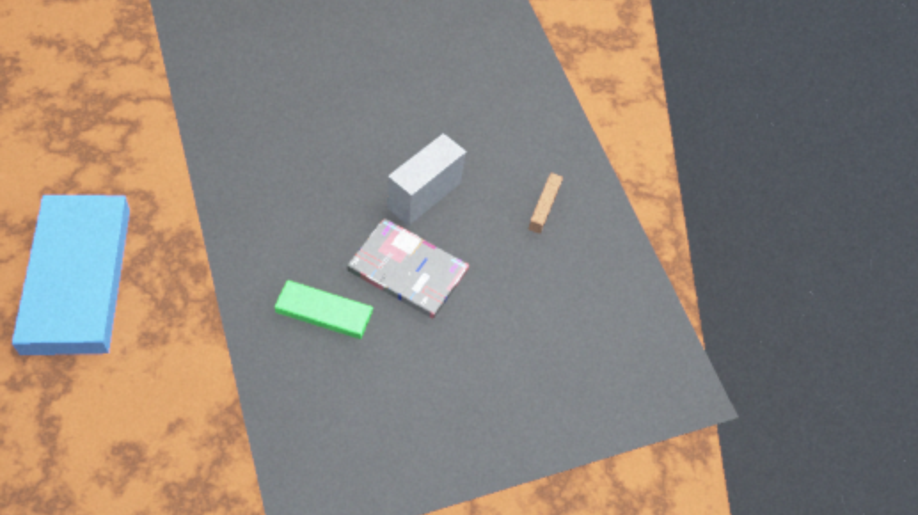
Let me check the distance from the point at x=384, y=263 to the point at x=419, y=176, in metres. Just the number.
0.072
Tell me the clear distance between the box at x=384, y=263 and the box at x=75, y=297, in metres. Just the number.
0.164
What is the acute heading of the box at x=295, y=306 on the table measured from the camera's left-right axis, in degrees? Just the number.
17
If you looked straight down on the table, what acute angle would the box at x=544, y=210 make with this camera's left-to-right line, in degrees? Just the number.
69
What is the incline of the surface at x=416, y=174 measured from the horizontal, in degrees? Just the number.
1
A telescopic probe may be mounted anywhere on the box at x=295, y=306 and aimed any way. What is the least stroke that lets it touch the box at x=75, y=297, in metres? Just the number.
0.112
